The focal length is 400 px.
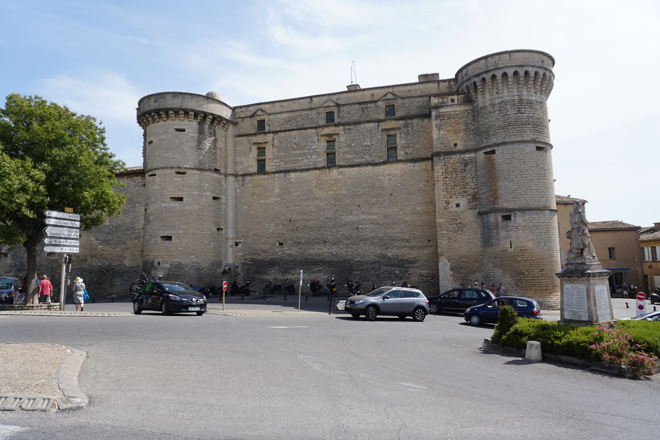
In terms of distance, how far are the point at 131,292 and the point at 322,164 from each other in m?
14.3

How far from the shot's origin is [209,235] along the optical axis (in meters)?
25.2

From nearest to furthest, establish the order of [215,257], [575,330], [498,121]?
1. [575,330]
2. [498,121]
3. [215,257]

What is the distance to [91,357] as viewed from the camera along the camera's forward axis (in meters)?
7.03

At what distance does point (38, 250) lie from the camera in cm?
2738

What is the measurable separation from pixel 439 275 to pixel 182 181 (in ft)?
54.3

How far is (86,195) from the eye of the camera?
54.0ft

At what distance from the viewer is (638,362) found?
6770mm

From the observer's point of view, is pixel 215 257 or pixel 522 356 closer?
pixel 522 356

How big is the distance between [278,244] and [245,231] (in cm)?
264

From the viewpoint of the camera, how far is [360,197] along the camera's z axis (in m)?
25.2

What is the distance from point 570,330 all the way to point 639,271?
3454cm

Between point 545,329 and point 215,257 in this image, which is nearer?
point 545,329

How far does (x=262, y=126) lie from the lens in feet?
91.5

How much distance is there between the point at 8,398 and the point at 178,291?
10449mm

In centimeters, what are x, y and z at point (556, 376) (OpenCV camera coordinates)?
(390, 270, 684)

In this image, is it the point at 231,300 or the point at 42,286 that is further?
the point at 231,300

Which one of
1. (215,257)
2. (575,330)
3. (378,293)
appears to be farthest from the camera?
(215,257)

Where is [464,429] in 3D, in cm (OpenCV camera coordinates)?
(143, 223, 423)

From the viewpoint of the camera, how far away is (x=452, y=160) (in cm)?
2275

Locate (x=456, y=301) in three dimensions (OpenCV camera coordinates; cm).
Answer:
(538, 347, 1686)

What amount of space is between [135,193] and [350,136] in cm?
1495

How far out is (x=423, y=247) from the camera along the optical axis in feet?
77.7
